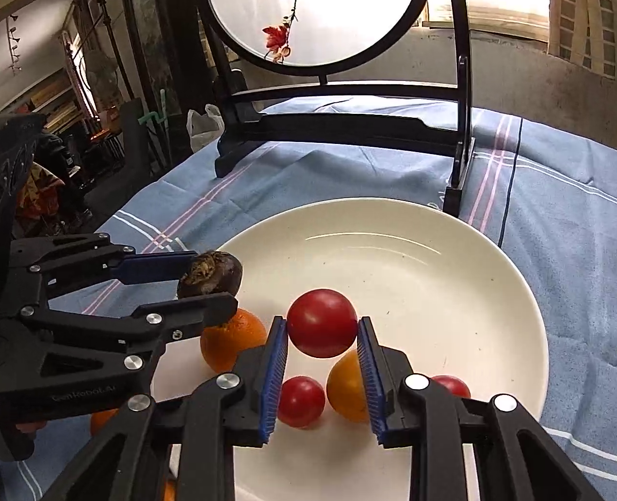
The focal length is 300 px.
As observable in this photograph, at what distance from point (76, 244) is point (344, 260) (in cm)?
20.1

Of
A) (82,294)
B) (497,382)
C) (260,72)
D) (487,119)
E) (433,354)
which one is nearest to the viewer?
(497,382)

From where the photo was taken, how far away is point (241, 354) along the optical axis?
96 millimetres

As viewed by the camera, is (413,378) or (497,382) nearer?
(413,378)

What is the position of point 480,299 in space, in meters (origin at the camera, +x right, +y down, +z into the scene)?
(0.119, 0.034, 0.181)

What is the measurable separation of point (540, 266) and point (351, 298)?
166mm

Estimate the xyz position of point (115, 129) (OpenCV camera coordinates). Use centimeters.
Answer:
(-189.4, -117.4, 229.4)

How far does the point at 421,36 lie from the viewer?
731 millimetres

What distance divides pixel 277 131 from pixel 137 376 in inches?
15.68

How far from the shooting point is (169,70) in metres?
1.259

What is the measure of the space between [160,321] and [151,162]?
2058mm

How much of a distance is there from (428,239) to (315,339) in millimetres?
148

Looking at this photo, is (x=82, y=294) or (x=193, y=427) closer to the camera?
(x=193, y=427)

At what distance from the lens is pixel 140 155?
5.600ft

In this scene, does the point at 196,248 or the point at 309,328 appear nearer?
the point at 309,328

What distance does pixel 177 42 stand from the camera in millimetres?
1105

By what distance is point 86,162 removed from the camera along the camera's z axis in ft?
9.641

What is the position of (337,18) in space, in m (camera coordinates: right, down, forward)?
(0.029, -0.258, 0.257)

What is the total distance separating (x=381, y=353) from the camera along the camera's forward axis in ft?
0.301

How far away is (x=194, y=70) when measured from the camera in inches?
49.35

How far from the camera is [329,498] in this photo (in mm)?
120

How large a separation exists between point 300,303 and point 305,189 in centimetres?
25.0

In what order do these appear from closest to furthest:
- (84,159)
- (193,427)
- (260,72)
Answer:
(193,427) → (260,72) → (84,159)
